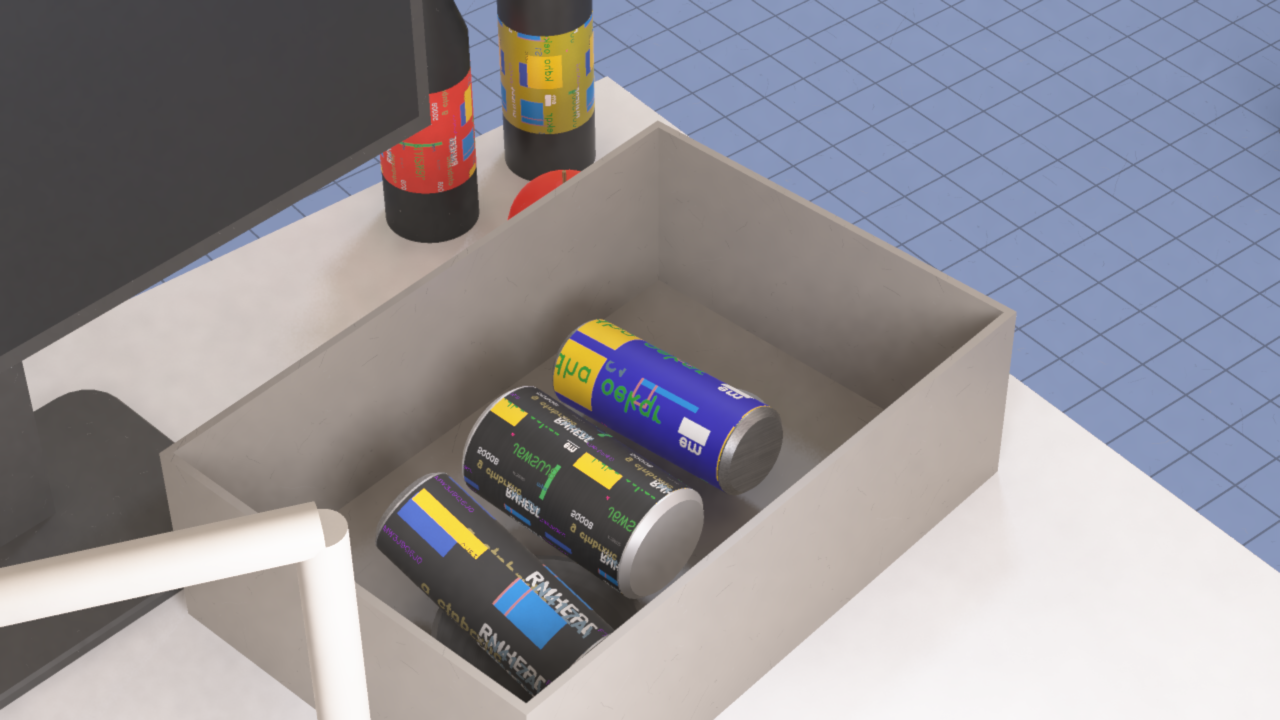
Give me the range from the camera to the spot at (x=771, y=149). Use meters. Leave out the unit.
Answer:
2.70
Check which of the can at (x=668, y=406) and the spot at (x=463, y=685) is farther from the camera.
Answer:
can at (x=668, y=406)
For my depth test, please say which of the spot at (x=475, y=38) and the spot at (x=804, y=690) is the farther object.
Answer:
spot at (x=475, y=38)
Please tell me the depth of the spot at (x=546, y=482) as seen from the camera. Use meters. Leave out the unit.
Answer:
1.35
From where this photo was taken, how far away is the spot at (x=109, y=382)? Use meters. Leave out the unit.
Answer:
1.53
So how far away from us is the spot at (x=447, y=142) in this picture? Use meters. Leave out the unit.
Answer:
1.58
